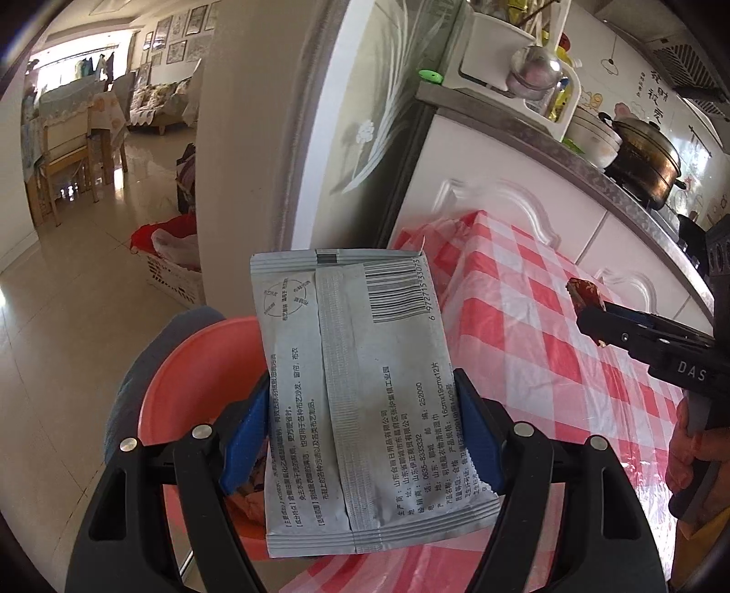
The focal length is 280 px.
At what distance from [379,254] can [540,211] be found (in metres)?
0.501

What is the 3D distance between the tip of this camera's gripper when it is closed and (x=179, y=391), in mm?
202

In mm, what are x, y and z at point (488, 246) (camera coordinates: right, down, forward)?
(178, -80, 379)

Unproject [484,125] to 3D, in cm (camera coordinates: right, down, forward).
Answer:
(21.2, -31.8, 40.1)

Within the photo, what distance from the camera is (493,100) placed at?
1.203 ft

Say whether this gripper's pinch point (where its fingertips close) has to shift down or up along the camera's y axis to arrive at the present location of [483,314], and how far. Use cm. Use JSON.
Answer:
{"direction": "up", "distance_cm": 2.3}

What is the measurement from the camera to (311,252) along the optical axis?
0.127 m

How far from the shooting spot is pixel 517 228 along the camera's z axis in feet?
1.629

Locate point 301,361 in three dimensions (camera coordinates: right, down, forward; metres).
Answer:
(-0.025, 0.023, 0.103)

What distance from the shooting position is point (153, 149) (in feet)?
6.187

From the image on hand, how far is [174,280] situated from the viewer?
790 mm

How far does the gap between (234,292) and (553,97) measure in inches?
26.86

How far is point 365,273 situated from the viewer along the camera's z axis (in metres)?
0.123

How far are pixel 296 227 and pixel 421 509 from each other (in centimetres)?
28.6

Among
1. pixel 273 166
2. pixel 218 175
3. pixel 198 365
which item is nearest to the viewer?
pixel 198 365

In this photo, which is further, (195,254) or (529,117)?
(195,254)

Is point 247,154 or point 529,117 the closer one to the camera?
point 247,154

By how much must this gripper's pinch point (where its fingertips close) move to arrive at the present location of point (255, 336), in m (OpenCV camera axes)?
(-0.114, 0.002, 0.141)

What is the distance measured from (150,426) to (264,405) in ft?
0.490

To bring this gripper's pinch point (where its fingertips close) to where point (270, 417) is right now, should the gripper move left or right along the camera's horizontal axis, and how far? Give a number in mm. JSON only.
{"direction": "left", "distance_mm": 35}

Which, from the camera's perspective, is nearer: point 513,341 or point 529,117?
point 513,341

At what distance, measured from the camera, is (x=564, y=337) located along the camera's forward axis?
0.271 m

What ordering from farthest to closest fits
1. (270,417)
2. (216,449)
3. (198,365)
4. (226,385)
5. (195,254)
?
(195,254) > (226,385) > (198,365) > (270,417) > (216,449)

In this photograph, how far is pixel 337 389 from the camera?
100 mm

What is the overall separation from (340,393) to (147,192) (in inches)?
80.71

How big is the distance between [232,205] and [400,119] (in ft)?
1.382

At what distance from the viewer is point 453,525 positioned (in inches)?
3.16
